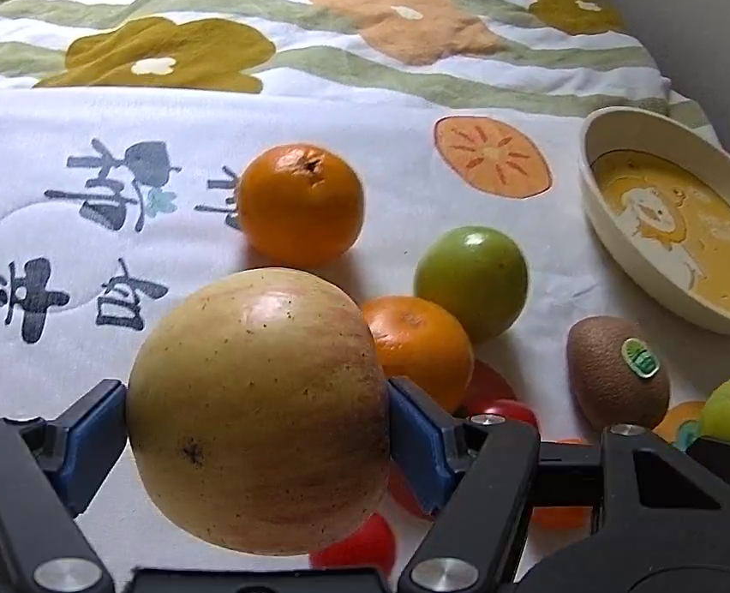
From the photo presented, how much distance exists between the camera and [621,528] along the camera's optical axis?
74mm

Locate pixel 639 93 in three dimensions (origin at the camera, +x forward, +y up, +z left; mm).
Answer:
(888, 298, -434)

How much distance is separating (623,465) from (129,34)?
78.1 centimetres

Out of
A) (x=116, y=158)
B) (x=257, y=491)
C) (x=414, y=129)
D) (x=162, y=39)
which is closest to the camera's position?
(x=257, y=491)

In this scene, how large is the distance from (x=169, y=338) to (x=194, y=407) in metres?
0.016

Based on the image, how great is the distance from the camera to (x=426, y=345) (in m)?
0.246

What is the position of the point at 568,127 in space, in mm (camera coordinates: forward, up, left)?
(462, 125, -159)

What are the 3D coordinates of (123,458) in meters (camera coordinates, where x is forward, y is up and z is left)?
(0.229, -0.064, 0.091)

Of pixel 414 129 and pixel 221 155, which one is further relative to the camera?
pixel 414 129

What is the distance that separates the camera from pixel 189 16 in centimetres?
74.5

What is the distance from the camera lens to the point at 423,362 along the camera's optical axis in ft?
0.798

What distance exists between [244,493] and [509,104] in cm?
78.3

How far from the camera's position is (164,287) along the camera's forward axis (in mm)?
282

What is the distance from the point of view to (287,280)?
13.4 centimetres

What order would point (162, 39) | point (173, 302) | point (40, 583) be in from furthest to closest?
point (162, 39) → point (173, 302) → point (40, 583)

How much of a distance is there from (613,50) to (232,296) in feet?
3.359

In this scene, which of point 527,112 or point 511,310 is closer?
point 511,310

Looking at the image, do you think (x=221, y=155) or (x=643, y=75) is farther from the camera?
(x=643, y=75)

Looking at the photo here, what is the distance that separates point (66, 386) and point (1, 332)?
0.041m

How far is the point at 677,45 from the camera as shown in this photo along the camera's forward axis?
113.5 centimetres

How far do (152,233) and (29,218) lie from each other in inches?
2.51

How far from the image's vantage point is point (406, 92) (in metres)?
0.761

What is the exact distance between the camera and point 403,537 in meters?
0.239
